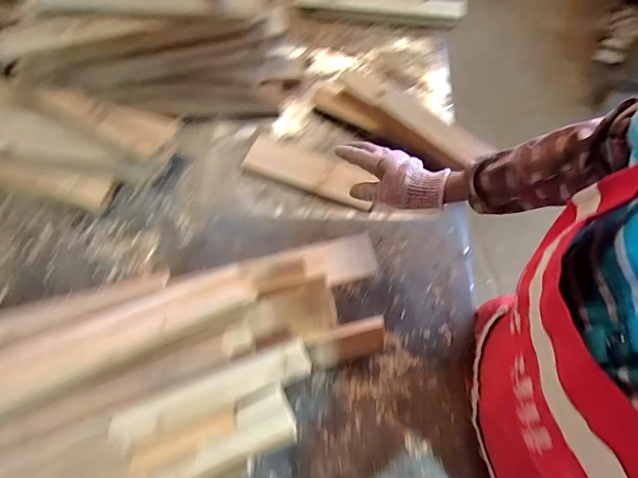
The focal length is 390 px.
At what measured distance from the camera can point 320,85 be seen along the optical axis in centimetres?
87.9

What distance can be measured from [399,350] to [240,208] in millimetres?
397

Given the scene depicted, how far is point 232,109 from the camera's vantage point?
0.85 m

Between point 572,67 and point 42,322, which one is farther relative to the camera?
point 572,67

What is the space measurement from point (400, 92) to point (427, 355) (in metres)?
0.56

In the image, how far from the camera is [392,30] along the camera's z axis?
92.0cm

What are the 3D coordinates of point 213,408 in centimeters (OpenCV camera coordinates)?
(-14.0, 22.4, 51.5)

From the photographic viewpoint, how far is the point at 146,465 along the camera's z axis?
505 mm

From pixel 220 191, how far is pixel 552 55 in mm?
1652

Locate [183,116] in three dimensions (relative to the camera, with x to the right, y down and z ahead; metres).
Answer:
(-0.293, -0.266, 0.840)

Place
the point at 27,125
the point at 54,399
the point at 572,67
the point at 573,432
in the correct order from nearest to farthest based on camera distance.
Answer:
the point at 573,432 → the point at 54,399 → the point at 27,125 → the point at 572,67

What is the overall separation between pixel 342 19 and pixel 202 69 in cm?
36.3

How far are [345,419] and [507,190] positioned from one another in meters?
0.42

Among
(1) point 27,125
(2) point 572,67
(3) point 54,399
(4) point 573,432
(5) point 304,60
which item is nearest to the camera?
(4) point 573,432

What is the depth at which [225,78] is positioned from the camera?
85.3 centimetres

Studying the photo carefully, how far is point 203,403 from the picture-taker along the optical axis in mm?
512

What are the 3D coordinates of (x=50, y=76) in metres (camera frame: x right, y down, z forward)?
(-0.547, -0.332, 0.793)

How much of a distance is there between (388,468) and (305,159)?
572mm

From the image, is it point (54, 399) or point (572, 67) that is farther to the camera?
point (572, 67)

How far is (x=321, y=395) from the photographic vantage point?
632mm

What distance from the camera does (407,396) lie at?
0.63 m

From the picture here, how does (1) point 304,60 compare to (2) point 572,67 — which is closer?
(1) point 304,60

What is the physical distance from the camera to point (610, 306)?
236 mm
